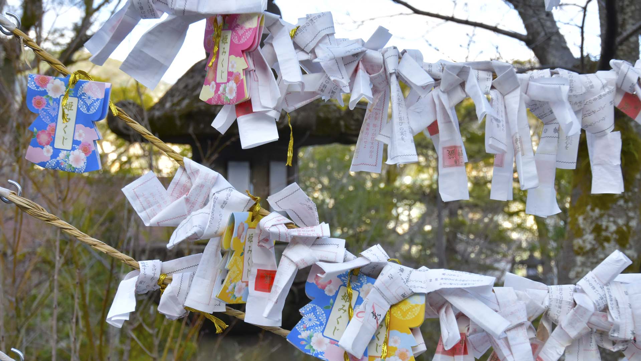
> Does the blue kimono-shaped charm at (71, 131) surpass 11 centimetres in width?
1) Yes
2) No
2) No
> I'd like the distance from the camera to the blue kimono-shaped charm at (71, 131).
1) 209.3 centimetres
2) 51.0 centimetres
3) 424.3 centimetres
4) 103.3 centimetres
2) 51.0 centimetres
